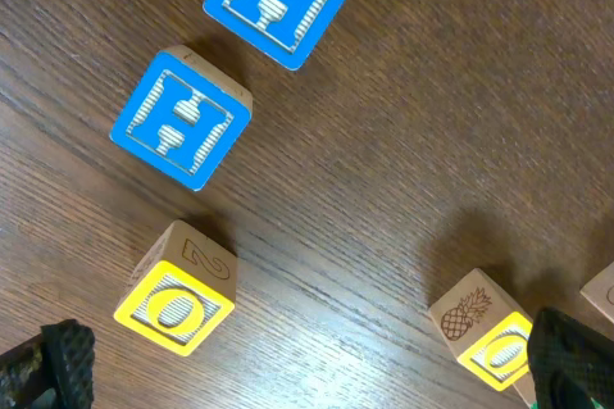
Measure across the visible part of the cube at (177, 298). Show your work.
Physical size: about 4.0 cm
Opposite edges: (150, 339), (214, 243)
Size in the image = sqrt((214 - 150)^2 + (339 - 243)^2) = 115 px
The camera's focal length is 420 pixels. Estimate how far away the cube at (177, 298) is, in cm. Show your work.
Depth = focal length * physical size / size in the image = 420 * 4.0 / 115 = 14.6 cm
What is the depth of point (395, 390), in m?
0.21
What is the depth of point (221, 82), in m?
0.12
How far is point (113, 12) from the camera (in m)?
0.13
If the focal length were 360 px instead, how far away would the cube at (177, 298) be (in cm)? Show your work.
Depth = focal length * physical size / size in the image = 360 * 4.0 / 115 = 12.5 cm
